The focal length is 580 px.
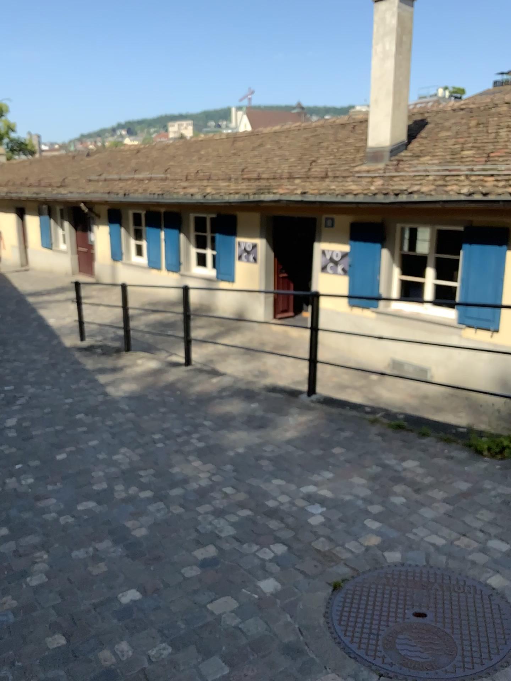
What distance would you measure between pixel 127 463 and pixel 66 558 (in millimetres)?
1215

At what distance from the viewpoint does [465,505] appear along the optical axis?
3119 mm

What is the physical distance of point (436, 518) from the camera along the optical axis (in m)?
3.00

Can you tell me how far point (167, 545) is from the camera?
2.89 m

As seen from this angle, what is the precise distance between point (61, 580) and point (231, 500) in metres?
1.05

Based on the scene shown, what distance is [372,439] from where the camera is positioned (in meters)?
4.23

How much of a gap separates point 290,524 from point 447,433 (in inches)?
66.0

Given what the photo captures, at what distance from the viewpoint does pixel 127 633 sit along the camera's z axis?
225 centimetres

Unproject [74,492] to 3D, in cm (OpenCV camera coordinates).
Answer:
(-113, 96, 358)

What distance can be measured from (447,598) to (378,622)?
333mm

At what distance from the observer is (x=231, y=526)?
305cm

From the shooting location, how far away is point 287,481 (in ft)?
11.8

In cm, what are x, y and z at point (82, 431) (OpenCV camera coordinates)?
(-144, 76, 475)

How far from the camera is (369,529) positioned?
2.93 m

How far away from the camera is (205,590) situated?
2.49 meters

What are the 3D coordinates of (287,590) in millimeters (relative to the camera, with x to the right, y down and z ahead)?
(132, 1077, 2457)
